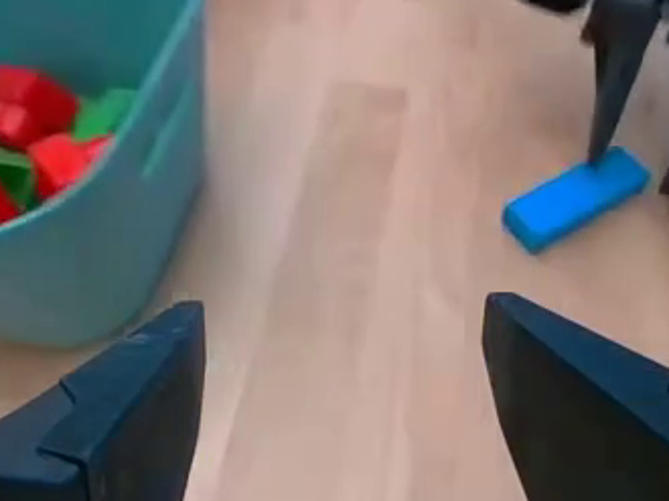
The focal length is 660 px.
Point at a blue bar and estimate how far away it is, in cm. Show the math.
Location: (586, 189)
Edge pixels: (562, 175), (589, 220)
Size in the image = √((589 - 562)² + (220 - 175)²) = 52 px
Real size ≈ 2.6 cm
Depth = focal length × real size / size in the image = 660 × 2.6 / 52 = 33.0 cm
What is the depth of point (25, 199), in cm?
33.4
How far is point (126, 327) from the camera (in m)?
0.310
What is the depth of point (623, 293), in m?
0.305
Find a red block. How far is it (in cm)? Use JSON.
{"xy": [15, 86], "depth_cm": 34.6}
